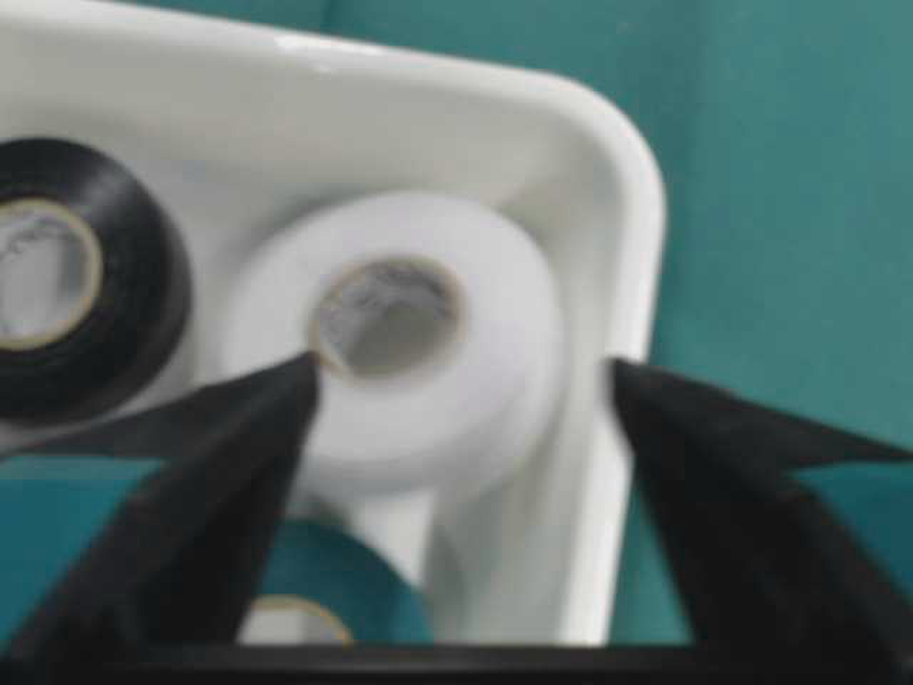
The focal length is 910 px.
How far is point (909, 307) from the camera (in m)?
0.240
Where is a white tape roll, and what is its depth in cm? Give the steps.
Position in the image: (422, 298)
Edge pixels: (224, 349), (560, 340)
Size in the image = sqrt((560 - 224)**2 + (349 - 340)**2) = 336 px
Real size ~ 8.1 cm
Depth = focal length * real size / size in the image = 910 * 8.1 / 336 = 21.9 cm
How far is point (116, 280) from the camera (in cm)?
21.9
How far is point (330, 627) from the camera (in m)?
0.205
